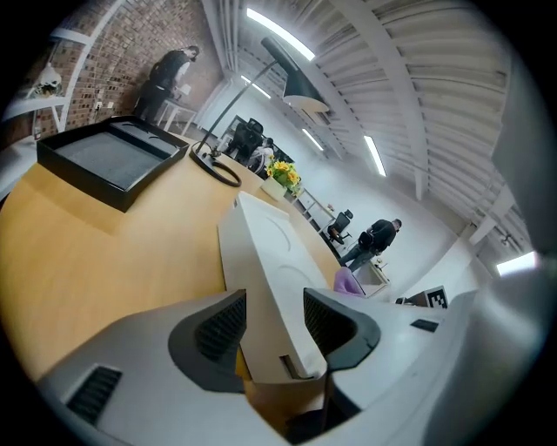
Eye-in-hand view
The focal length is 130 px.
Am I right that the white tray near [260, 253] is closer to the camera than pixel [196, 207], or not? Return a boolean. true
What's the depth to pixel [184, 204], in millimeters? 217
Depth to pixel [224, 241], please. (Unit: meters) 0.200
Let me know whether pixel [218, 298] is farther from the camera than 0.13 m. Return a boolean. false
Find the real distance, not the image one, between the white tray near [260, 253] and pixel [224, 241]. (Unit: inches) 3.4
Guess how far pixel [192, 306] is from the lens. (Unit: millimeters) 67
